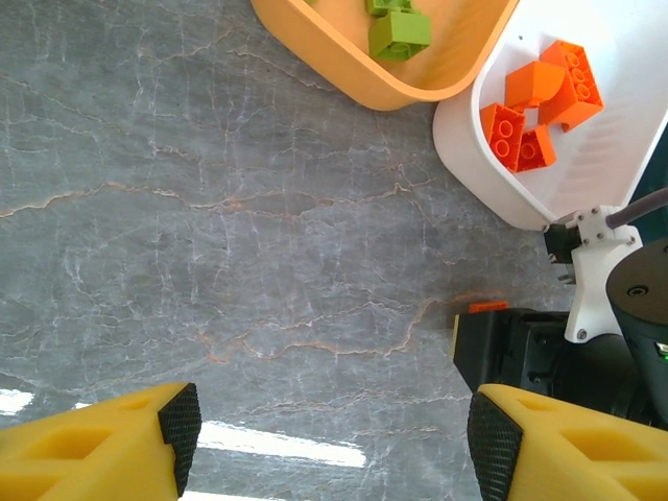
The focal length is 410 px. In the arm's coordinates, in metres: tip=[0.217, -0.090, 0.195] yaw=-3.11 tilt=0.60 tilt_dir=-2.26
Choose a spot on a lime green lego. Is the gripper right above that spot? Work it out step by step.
Lime green lego: at (402, 33)
Spot straight below the gripper: (220, 303)
Offset right in the picture ≈ 0.117 m
Offset up in the picture ≈ 0.176 m
Picture right, in the arm's axes = (cos(yaw), sin(yaw)) = (cos(-3.11), sin(-3.11)) = (-1.000, -0.032)
Picture up, in the arm's axes = (-sin(yaw), cos(yaw)) = (0.032, -1.000)
Move = offset right × picture right + offset up × picture up = 0.117 × (-1.000, -0.032) + 0.176 × (0.032, -1.000) = (-0.111, -0.180) m
Goal = tip + move = (0.217, -0.090) + (-0.111, -0.180) = (0.106, -0.270) m
Length of the move = √((-0.111)² + (-0.180)²) = 0.211 m
Lined up (within 0.02 m)? 0.211 ≥ 0.02, so no
